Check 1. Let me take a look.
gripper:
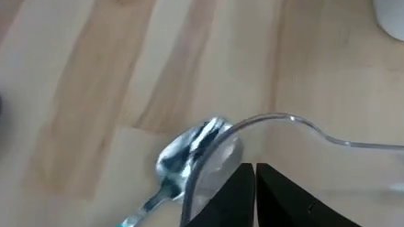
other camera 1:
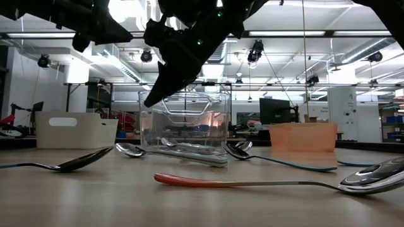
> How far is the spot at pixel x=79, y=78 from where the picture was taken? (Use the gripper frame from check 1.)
It's roughly 206mm from the lens.
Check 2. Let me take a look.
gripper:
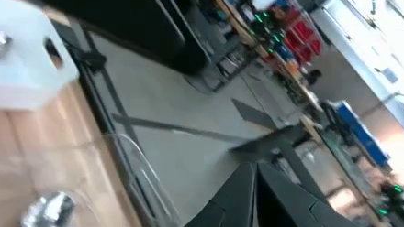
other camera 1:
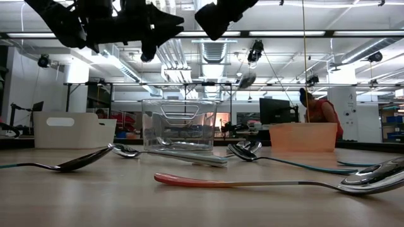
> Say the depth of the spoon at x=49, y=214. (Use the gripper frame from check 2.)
About 336mm.
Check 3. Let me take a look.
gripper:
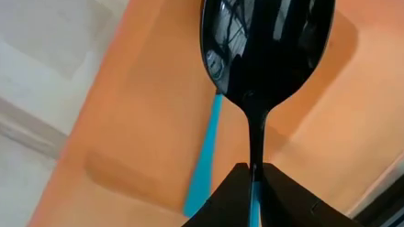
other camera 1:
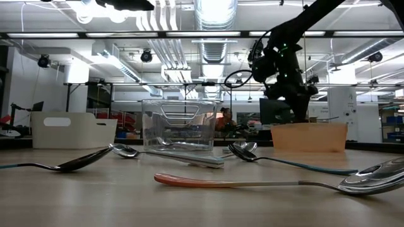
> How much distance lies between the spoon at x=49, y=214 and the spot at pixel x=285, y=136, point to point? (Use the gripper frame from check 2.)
The distance is about 2866mm.
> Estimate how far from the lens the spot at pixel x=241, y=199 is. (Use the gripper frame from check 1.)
About 74mm.
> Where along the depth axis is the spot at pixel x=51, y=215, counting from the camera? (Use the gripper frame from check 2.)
The camera is 337mm from the spot at pixel x=51, y=215.
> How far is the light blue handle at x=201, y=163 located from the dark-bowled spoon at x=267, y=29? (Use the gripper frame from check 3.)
Best guess: 130mm.
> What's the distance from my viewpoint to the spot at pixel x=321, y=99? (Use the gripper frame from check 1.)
About 214mm.
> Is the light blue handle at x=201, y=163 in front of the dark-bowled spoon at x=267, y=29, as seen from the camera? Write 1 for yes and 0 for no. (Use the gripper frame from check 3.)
0
